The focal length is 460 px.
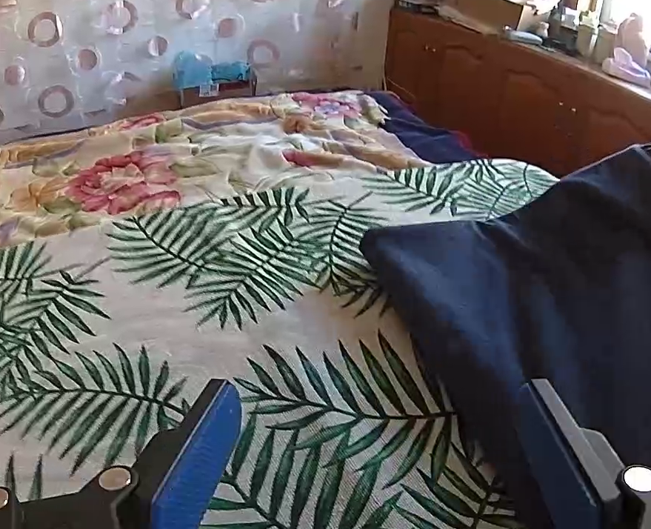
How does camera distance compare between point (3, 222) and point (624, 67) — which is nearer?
point (3, 222)

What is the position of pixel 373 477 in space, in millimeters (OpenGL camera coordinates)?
(19, -90, -179)

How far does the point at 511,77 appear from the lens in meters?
1.464

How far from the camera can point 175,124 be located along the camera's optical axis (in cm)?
110.5

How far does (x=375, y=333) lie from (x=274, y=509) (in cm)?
11.2

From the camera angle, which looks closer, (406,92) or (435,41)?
(435,41)

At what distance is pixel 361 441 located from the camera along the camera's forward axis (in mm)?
193

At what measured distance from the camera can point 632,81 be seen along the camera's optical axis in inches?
45.26

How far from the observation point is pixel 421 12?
1851 millimetres

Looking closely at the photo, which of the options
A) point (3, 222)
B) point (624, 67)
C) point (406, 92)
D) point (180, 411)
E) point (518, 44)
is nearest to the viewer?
point (180, 411)

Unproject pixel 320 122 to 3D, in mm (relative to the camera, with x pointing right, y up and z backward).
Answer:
(-19, 379, -1186)

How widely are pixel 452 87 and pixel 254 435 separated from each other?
1.859 m

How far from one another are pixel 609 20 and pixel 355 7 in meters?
1.142

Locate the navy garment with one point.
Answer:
(597,310)

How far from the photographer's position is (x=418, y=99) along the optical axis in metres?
1.993

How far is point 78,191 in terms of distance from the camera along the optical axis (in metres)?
0.886

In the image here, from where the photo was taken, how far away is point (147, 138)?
1.083 meters

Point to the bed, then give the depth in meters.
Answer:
[271,369], 0.225 meters

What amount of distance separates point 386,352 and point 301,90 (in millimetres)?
1988
